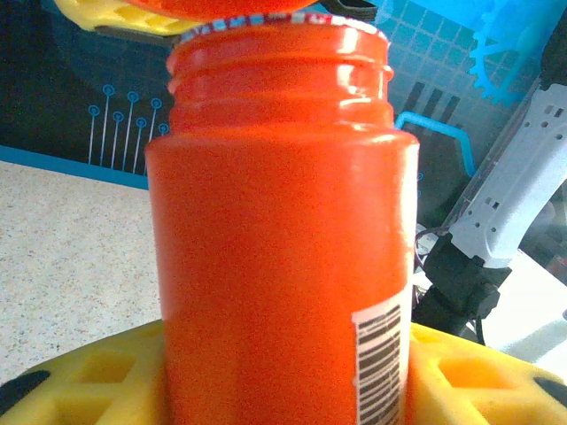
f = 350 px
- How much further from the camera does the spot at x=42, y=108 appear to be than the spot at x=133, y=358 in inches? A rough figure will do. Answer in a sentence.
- The additional distance from the camera to the spot at x=42, y=108, beyond the spot at x=133, y=358, is 19 inches.
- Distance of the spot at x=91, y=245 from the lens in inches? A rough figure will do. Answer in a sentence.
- The spot at x=91, y=245 lies at roughly 17 inches from the camera.
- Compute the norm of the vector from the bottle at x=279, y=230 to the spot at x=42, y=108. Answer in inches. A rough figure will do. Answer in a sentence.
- The bottle at x=279, y=230 and the spot at x=42, y=108 sit about 25 inches from each other.
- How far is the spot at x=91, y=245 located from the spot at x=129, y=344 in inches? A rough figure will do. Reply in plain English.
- Straight-line distance, the spot at x=91, y=245 to the spot at x=129, y=344: 16 inches.
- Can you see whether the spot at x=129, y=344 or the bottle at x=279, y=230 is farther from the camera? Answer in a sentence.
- Between the spot at x=129, y=344 and the bottle at x=279, y=230, the greater distance from the camera belongs to the spot at x=129, y=344.
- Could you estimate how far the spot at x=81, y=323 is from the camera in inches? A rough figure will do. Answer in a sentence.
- The photo places the spot at x=81, y=323 at a depth of 13 inches.
